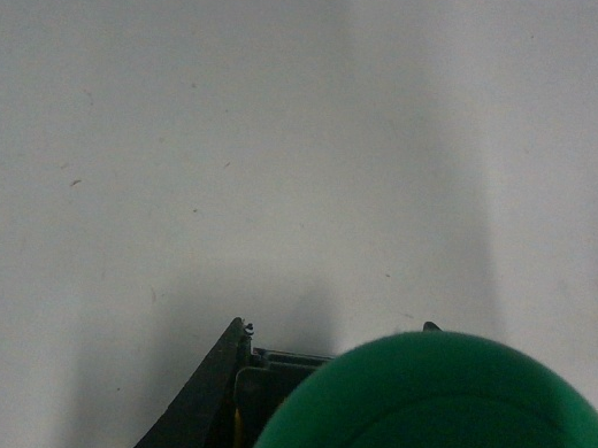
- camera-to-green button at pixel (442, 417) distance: 59 millimeters.
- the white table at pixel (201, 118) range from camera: 127 millimeters.
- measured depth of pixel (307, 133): 130 millimeters.
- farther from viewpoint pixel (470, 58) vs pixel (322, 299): Pixel (470, 58).
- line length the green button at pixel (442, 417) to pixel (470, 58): 121 millimeters.
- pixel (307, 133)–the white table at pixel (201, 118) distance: 30 millimeters.
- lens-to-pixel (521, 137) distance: 140 millimeters.
